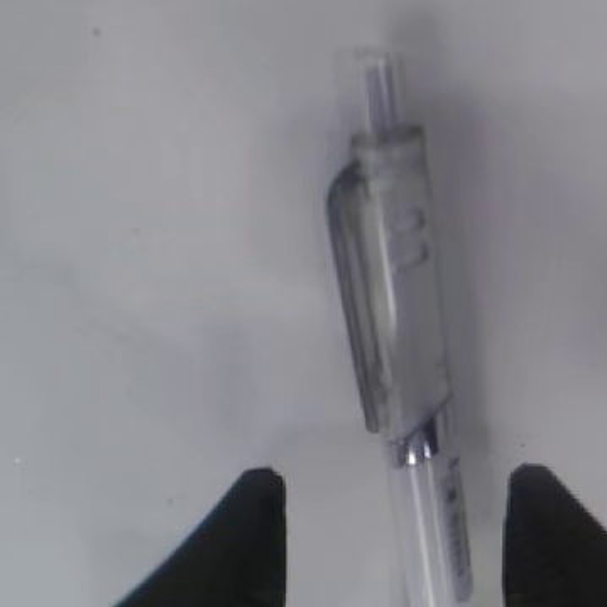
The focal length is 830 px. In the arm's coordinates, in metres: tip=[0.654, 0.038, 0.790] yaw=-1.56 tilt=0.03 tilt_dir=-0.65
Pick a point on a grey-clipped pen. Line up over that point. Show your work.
Grey-clipped pen: at (413, 421)
Spot straight below the gripper: (392, 477)
Offset right in the image: about 0.003 m
Offset up in the image: about 0.010 m
Image right, in the arm's axes = (cos(yaw), sin(yaw)) = (cos(-1.56), sin(-1.56)) = (0.011, -1.000)
Image up, in the arm's axes = (-sin(yaw), cos(yaw)) = (1.000, 0.011)
Move = offset right * image right + offset up * image up = 0.003 * (0.011, -1.000) + 0.010 * (1.000, 0.011) = (0.010, -0.003) m
Target = tip + move = (0.654, 0.038) + (0.010, -0.003) = (0.664, 0.035) m
Distance to move = sqrt(0.010^2 + (-0.003)^2) = 0.010 m
Lined up to begin with (within 0.02 m)? 0.010 < 0.02, so yes
